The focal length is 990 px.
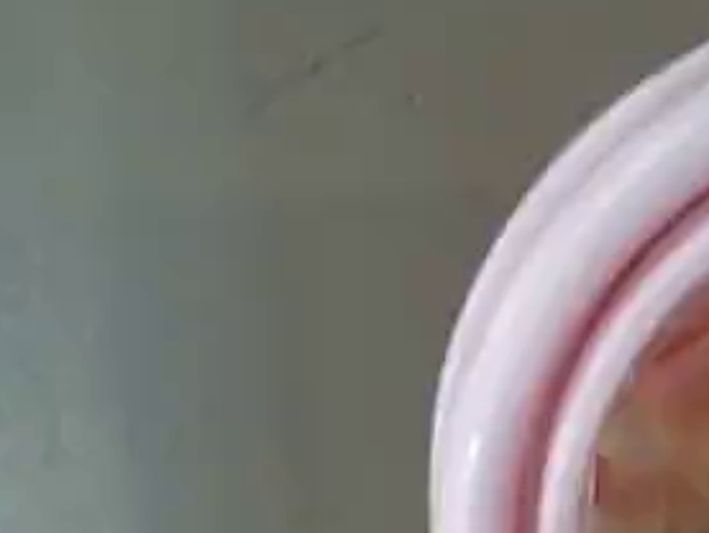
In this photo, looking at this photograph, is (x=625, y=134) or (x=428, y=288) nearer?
(x=625, y=134)

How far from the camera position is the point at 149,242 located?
0.839 ft

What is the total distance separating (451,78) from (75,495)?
0.483ft

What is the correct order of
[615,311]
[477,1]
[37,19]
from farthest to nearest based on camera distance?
[37,19]
[477,1]
[615,311]

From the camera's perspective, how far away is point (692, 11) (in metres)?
0.221

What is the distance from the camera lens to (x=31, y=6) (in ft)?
0.828

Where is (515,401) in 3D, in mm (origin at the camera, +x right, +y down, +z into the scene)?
(15, 12, 88)

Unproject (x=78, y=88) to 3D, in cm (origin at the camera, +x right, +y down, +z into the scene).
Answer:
(-6.5, -4.1, 25.3)

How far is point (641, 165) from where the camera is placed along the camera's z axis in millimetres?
84

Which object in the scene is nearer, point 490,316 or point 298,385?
point 490,316

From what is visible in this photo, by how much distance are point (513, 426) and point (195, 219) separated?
0.174 metres

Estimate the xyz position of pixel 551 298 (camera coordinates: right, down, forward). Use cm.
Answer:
(1.7, 0.3, 8.6)

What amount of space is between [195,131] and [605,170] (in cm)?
17.5

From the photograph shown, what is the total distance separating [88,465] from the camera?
26.9 centimetres

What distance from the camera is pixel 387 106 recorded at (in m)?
0.239

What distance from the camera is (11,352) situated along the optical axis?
268mm

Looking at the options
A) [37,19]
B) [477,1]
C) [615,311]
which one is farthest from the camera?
[37,19]

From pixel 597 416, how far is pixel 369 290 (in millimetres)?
159

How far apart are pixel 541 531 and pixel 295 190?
165mm

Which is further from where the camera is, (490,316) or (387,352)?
(387,352)

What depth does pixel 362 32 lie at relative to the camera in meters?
0.237

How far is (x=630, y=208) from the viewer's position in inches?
3.30

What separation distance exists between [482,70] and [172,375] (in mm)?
109
